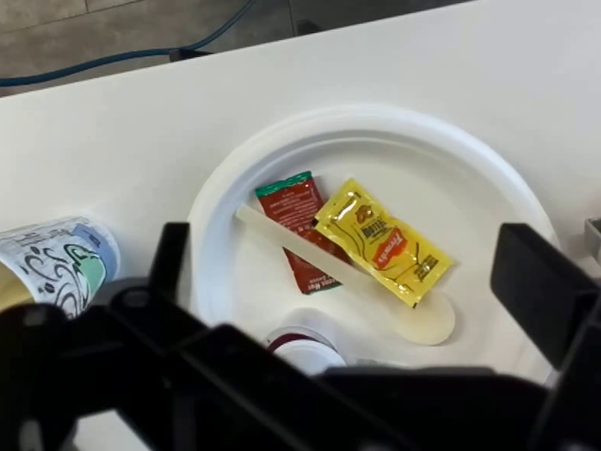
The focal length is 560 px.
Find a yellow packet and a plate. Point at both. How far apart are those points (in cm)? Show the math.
Yellow packet: at (380, 241), depth ≈ 33.5 cm
Plate: at (438, 177), depth ≈ 32.6 cm
Gap in the image plane ≈ 4.9 cm
Depth gap = 33.5 − 32.6 = 0.9 cm
Total distance = √(gap in the image plane² + depth gap²) = √(4.9² + 0.9²) = 5.0 cm
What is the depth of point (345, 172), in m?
0.342
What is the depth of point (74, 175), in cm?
39.3
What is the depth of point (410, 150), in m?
0.322
